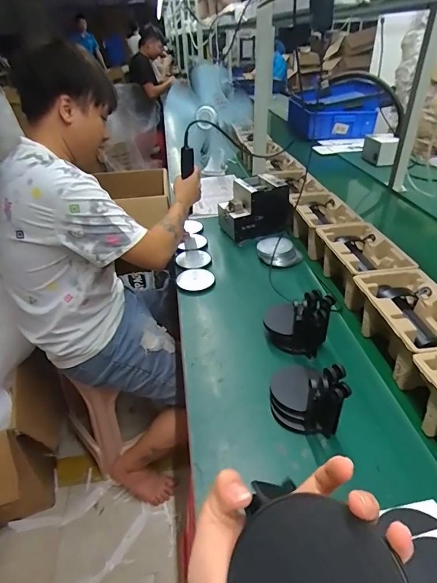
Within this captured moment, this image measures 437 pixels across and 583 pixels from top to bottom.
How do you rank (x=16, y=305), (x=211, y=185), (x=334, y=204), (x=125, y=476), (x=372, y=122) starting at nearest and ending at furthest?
1. (x=16, y=305)
2. (x=334, y=204)
3. (x=125, y=476)
4. (x=211, y=185)
5. (x=372, y=122)

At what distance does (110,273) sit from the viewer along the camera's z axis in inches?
40.75

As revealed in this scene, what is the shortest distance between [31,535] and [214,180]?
1.386m

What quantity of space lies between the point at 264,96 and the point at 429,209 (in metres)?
0.738

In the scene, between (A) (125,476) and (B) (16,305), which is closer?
(B) (16,305)

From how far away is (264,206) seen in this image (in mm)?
1069

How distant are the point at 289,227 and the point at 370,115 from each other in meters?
1.216

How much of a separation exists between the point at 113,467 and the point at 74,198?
86.6 cm

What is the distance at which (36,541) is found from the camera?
109.8 centimetres

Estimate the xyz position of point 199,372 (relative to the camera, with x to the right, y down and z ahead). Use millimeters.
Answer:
(-35, 151, 686)

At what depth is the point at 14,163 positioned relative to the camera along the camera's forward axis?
0.839 meters

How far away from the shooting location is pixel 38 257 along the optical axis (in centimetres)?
83.8

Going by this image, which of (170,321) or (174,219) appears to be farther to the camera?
(170,321)

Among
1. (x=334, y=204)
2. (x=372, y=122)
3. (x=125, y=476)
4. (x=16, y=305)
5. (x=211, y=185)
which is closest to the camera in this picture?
(x=16, y=305)

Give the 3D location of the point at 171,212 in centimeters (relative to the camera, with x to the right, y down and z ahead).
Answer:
(-12.9, -21.6, 100.1)

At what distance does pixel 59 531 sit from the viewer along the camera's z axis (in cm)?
112.4

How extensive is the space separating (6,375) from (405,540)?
120.2 cm

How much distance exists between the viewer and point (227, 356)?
27.87 inches

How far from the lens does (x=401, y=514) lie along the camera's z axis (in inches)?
15.48

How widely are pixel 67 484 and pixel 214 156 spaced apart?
1.382 meters

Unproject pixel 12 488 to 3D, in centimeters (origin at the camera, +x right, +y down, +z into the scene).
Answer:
(-53.9, 51.4, 95.5)

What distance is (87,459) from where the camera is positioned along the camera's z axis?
4.295 ft
